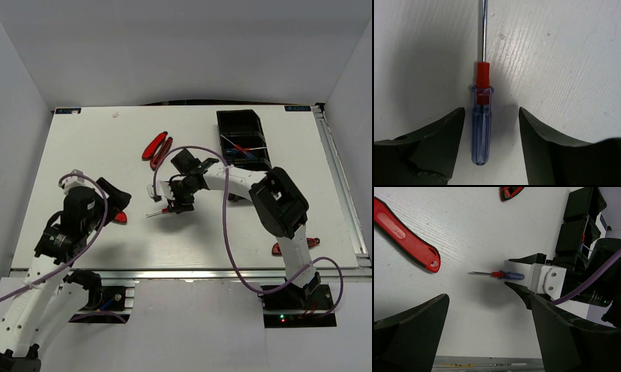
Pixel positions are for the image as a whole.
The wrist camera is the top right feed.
**For this image, is the camera closer to pixel column 529, row 59 or not, when compared with pixel column 596, row 111? (Y/N)**
Y

**Would you say pixel column 430, row 150 or the white desk at column 567, row 77 is farther from the camera? Tell me briefly.**
Farther: the white desk at column 567, row 77

**So how far away from us is pixel column 487, row 157 in this picture? Answer in a sentence.**
It's 0.153m away.

**what's the real distance pixel column 547, row 170 to the white desk at column 567, row 77
Tell me briefly.**
0.115m

**How far does pixel column 547, row 170 lie from the point of view of this shot? Tell me briefly.**
0.067m or so.

**I want to know how far pixel column 611, row 88 is from the camera. Tell me briefly.**
Roughly 0.167m.

**In three-dimensional space, how far apart are pixel column 487, row 157 and pixel column 529, row 59? Tell me briefly.**
Close to 0.106m.

